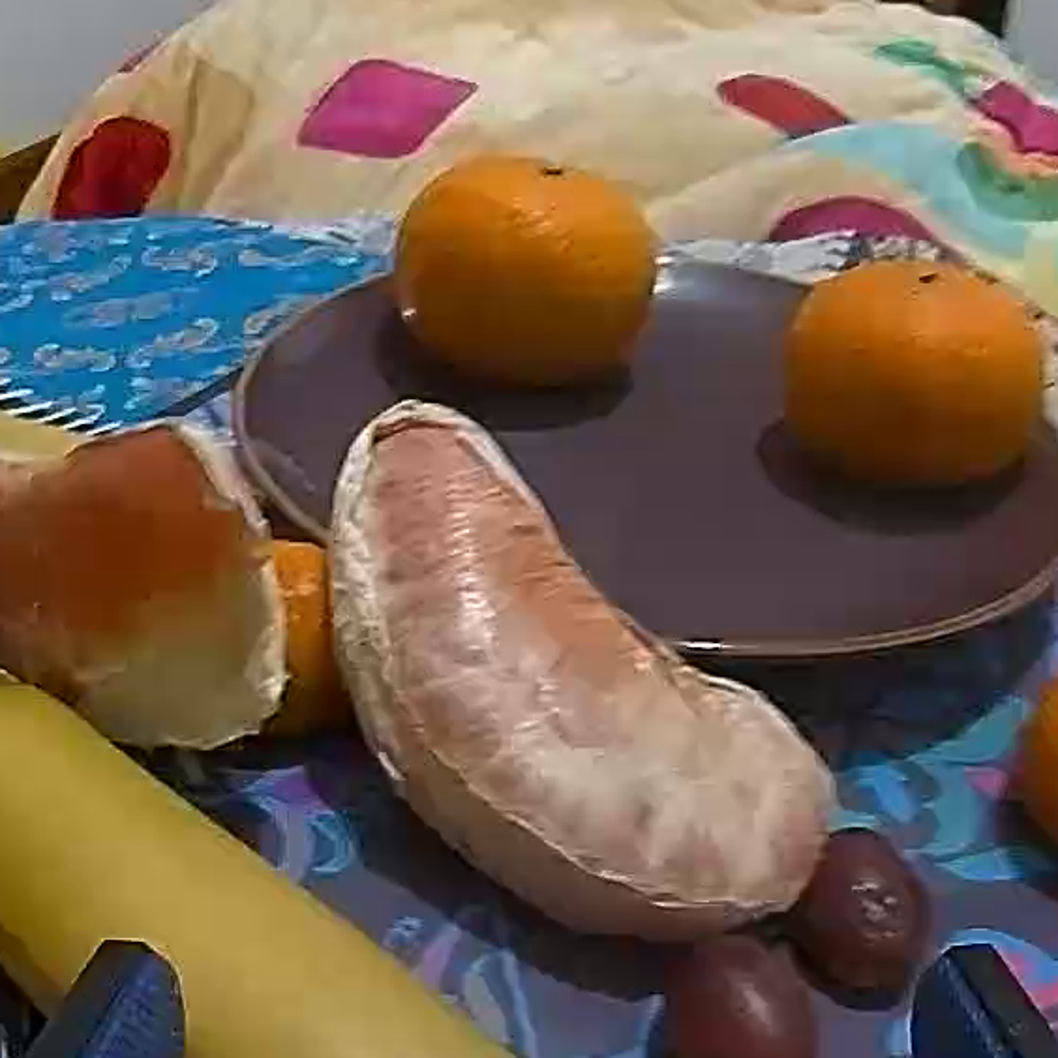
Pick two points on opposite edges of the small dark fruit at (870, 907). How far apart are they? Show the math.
True size: about 2.2 cm
Opposite edges: (830, 982), (900, 853)
Size in pixels = sqrt((900 - 830)^2 + (982 - 853)^2) = 147 px
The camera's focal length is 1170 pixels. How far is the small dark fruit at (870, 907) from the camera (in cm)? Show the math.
Distance = focal length * true size / size in pixels = 1170 * 2.2 / 147 = 17.5 cm
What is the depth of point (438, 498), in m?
0.183
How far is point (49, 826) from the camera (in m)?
0.141
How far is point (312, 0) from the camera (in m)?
0.686
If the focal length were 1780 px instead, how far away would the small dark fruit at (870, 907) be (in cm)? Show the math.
Distance = focal length * true size / size in pixels = 1780 * 2.2 / 147 = 26.6 cm
